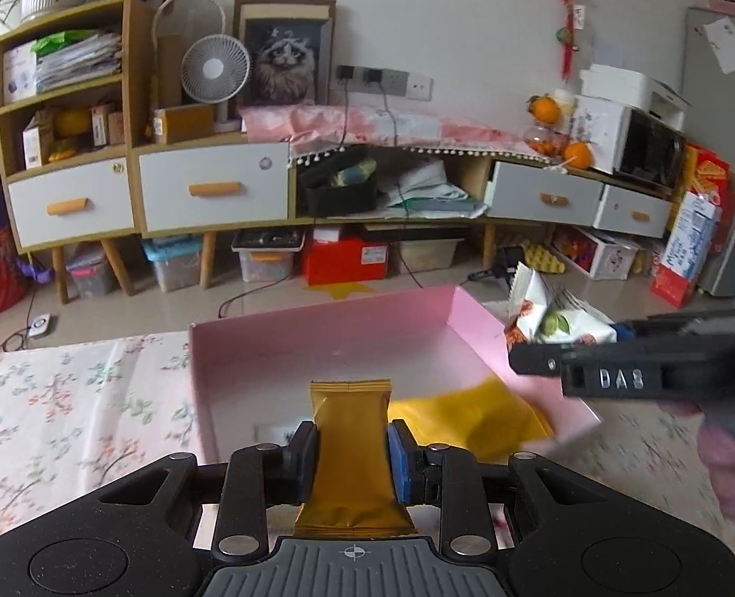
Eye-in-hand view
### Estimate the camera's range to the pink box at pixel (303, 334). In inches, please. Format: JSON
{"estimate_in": 13.1}

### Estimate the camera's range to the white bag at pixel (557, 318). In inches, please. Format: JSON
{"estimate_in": 7.6}

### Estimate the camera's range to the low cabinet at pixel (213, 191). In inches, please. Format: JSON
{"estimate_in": 34.3}

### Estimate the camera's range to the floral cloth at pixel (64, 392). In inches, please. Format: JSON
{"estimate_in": 10.4}

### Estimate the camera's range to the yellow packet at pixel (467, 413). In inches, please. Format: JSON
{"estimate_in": 9.2}

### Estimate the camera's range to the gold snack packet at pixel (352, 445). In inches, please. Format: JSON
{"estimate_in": 4.7}

